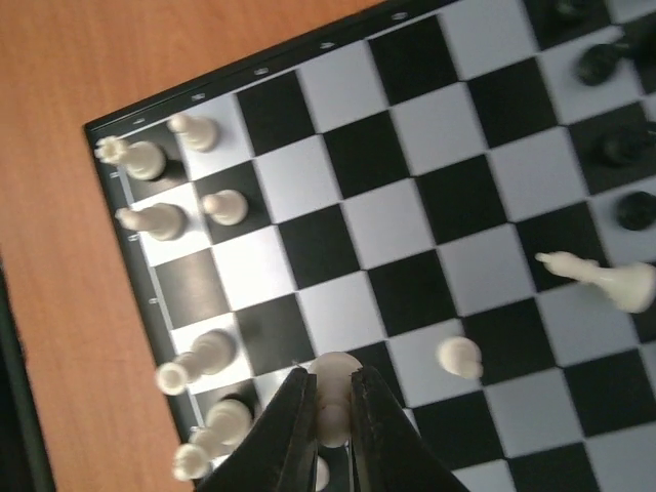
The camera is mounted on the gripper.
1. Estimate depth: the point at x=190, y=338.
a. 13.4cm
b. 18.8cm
b.
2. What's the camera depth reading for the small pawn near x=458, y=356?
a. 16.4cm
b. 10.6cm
a.
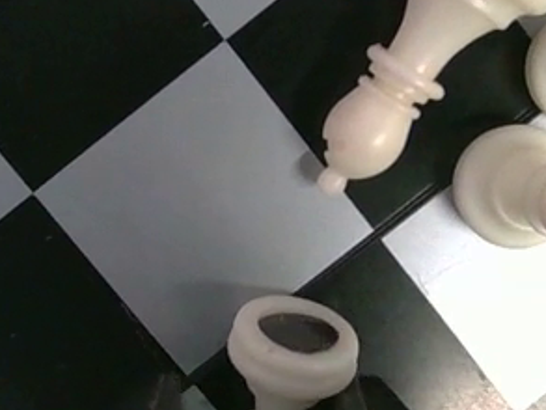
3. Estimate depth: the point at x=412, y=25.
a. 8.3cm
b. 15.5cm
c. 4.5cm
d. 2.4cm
a.
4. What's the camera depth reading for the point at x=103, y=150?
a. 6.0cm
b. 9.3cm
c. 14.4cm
b.
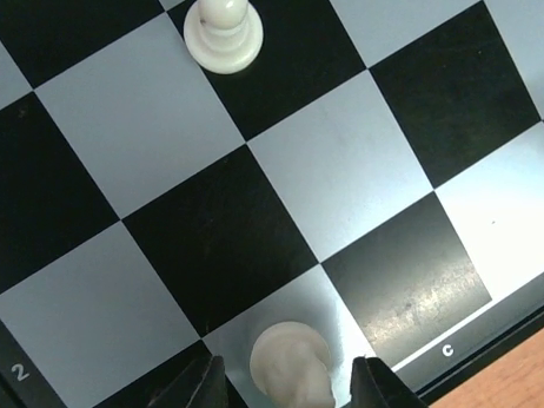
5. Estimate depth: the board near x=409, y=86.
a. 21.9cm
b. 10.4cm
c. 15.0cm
b.
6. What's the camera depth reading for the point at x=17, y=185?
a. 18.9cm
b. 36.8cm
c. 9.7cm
c.
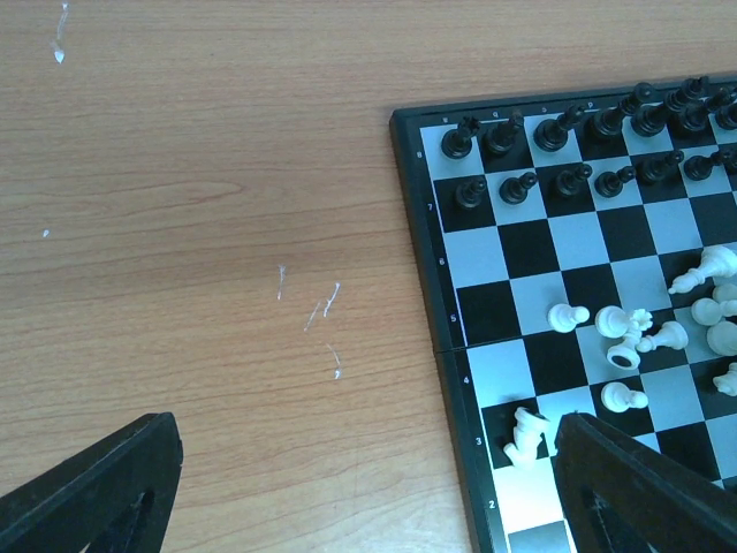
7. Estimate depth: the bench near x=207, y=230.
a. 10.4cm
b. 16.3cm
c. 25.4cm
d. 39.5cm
c.
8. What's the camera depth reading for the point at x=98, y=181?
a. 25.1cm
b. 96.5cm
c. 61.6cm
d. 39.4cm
a.
